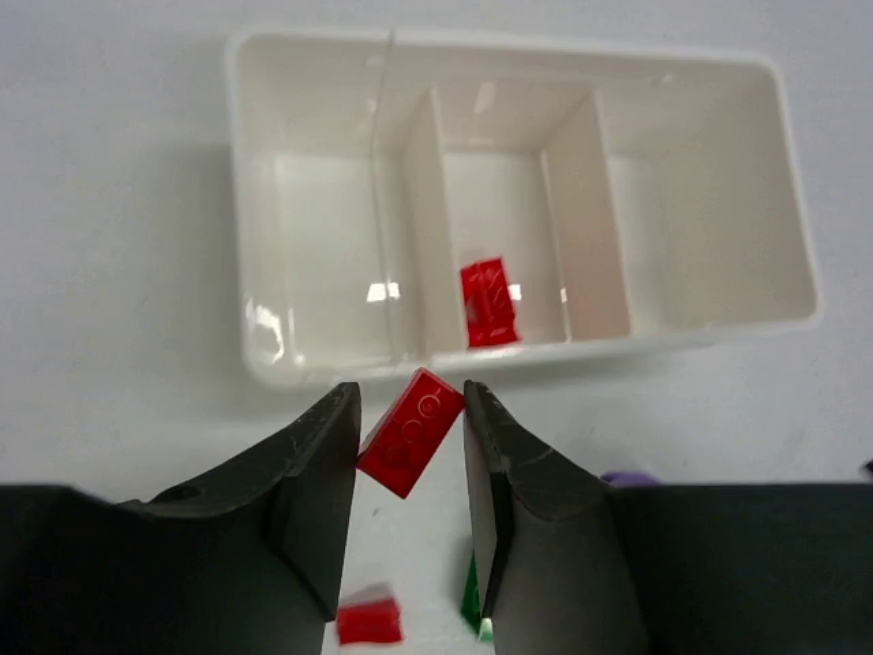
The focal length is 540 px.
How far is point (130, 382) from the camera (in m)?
0.260
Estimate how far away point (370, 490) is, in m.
0.283
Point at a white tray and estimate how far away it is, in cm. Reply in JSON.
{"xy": [625, 176], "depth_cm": 34.1}
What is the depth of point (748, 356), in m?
0.352
